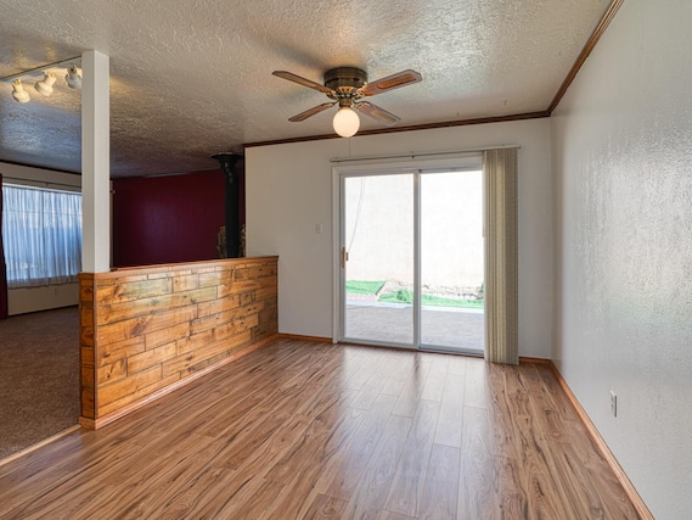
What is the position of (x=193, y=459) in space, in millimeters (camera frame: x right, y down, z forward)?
(-822, 1078, 2050)

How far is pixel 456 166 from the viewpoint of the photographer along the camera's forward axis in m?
4.01

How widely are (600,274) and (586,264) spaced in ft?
0.95

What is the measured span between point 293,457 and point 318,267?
263cm

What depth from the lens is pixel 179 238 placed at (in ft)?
22.9

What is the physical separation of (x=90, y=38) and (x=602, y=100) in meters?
3.03

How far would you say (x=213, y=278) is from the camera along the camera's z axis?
3543 millimetres

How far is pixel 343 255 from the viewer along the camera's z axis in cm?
443

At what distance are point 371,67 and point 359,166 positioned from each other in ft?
5.24

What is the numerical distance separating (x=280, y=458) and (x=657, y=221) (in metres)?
2.08

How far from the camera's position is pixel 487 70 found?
2.79 meters

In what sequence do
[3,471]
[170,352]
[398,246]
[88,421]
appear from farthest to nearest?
[398,246] > [170,352] > [88,421] > [3,471]

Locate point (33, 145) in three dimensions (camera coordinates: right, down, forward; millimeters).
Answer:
(-4037, -1473, 4851)

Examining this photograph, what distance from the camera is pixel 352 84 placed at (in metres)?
2.74

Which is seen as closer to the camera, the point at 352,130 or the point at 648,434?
the point at 648,434

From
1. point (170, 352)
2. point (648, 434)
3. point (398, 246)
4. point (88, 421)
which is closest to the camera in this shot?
point (648, 434)

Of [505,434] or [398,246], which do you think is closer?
[505,434]

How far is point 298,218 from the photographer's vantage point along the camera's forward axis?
181 inches

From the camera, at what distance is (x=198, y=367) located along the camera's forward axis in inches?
132

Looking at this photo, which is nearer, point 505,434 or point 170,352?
point 505,434

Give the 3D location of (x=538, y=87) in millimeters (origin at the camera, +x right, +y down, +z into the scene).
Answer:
(1523, -1371, 3086)

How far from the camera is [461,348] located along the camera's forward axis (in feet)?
13.4

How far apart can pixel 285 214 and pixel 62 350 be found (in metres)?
2.86
